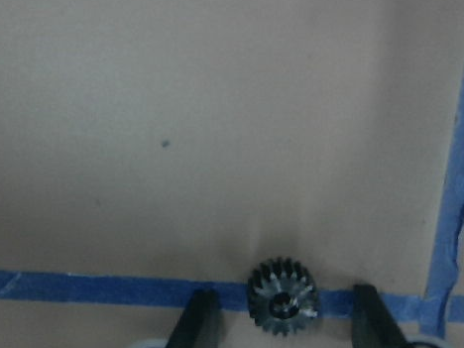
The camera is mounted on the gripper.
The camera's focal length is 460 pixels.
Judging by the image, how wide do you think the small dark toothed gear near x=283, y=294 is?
2.2cm
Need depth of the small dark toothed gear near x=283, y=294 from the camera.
14.5cm
